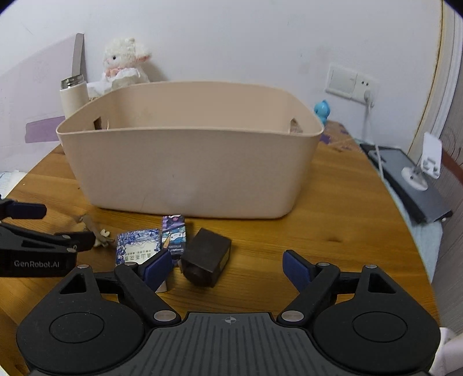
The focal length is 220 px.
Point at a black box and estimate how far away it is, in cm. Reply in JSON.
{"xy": [205, 257], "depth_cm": 17.8}
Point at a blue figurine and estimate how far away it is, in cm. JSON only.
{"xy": [322, 110], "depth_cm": 48.8}
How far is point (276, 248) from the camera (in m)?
0.228
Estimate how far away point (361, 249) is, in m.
0.230
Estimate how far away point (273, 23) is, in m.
0.413
